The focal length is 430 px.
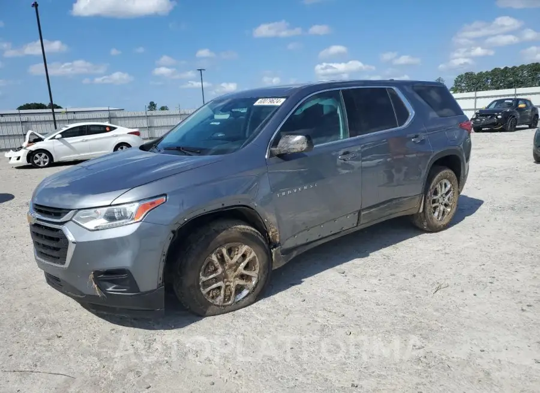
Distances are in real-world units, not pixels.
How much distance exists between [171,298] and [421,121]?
3.40 m

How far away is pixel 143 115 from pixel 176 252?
26882 mm

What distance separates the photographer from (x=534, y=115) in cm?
2133

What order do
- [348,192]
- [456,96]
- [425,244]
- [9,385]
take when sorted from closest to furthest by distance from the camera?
[9,385] < [348,192] < [425,244] < [456,96]

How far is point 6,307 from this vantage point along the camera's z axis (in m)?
3.88

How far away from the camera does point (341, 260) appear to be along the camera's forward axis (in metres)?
4.66

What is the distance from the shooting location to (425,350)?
117 inches

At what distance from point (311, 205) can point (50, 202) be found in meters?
2.14

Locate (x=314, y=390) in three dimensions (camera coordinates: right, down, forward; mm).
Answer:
(272, 1180, 2611)

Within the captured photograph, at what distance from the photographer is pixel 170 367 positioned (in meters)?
2.92

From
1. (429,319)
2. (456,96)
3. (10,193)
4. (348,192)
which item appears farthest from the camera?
(456,96)

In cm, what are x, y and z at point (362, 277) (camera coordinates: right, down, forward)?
(91, 79, 421)

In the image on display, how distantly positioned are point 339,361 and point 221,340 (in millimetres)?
885

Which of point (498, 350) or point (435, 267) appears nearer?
point (498, 350)

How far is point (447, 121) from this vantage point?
5355 millimetres

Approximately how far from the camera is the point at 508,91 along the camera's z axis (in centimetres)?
3297

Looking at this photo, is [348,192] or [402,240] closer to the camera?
[348,192]

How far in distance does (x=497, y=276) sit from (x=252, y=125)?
2720mm

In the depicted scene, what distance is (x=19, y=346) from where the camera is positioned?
10.6ft

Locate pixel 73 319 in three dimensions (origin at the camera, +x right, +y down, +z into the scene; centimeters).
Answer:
(-166, 104, 363)

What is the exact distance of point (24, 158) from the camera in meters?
14.8

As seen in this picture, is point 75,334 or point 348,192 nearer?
point 75,334

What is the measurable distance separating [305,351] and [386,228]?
122 inches
